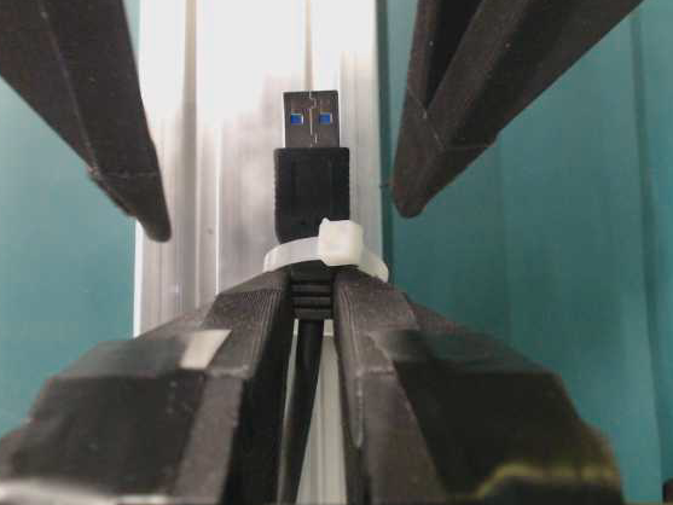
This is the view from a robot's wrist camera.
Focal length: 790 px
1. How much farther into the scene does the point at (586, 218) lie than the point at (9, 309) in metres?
0.032
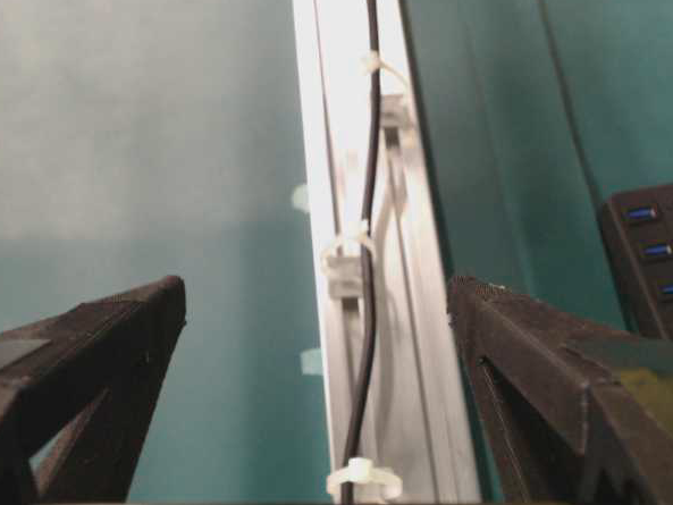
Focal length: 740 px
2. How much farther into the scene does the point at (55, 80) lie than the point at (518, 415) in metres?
0.310
